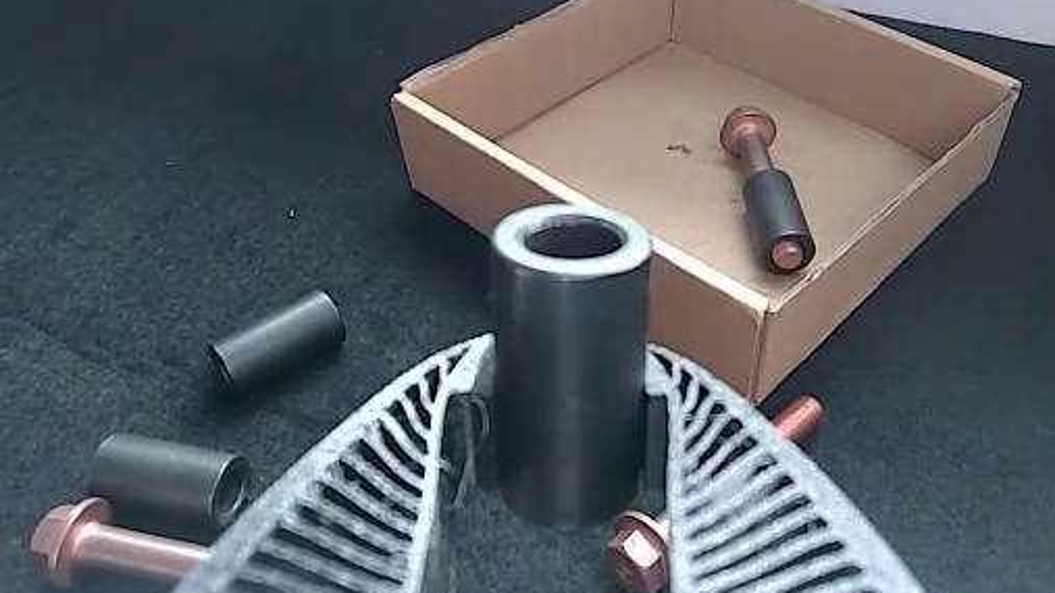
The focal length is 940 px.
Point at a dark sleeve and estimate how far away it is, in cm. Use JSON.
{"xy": [569, 290], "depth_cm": 11.1}
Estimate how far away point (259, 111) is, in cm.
38.4
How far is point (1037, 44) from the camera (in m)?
0.441
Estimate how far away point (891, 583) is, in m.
0.087
